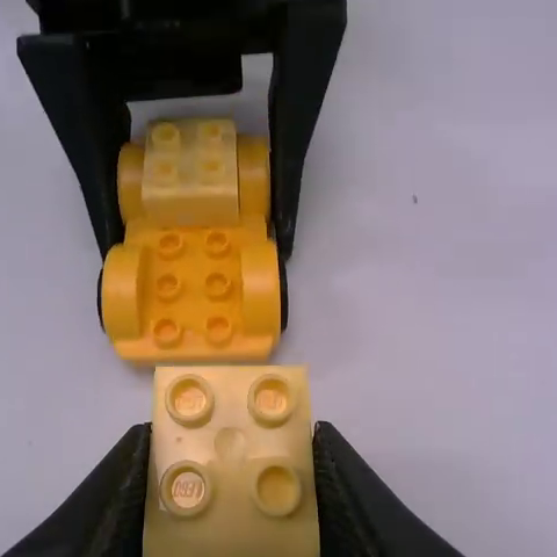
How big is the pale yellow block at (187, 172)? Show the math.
True span ≈ 3.1 cm
Endpoints: (144, 172), (237, 172)
Apparent span = 237 − 144 = 93 px
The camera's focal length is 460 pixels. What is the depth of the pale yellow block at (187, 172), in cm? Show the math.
Depth = focal length × true span / apparent span = 460 × 3.1 / 93 = 15.3 cm
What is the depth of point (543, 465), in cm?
14.0
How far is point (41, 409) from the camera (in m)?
0.15
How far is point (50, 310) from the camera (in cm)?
17.1
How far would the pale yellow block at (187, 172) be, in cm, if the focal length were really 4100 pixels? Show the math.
Depth = focal length × true span / apparent span = 4100 × 3.1 / 93 = 136.7 cm
